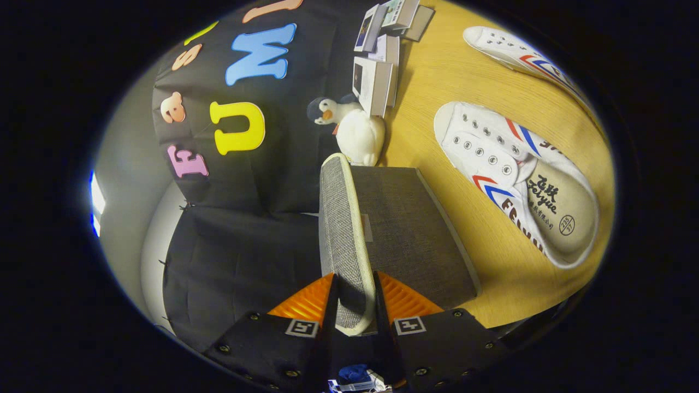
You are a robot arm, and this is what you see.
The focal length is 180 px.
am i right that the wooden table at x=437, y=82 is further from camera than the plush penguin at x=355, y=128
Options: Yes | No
No
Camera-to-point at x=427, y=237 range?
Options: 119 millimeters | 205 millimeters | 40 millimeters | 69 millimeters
205 millimeters
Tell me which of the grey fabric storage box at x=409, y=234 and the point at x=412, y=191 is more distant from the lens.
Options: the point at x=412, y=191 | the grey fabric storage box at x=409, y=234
the point at x=412, y=191
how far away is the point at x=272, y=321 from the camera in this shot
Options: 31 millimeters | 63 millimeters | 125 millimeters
63 millimeters
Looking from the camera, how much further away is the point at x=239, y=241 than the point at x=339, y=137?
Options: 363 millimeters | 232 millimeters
363 millimeters
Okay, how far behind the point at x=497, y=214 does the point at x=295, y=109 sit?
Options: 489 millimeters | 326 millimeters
489 millimeters
